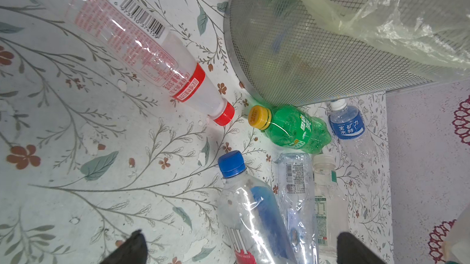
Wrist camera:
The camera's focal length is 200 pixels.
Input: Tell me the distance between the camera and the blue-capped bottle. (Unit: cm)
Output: 21.8 cm.
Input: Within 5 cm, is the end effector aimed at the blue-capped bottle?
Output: No.
